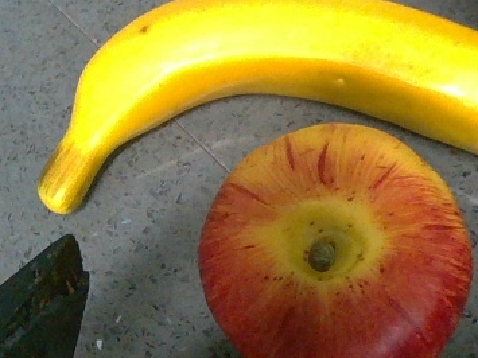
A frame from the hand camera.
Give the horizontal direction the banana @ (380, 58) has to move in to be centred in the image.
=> Left
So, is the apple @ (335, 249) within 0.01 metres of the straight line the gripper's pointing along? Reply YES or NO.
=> NO
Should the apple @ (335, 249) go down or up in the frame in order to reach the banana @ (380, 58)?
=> Up
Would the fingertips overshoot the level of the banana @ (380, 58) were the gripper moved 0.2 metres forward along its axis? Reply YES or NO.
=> YES
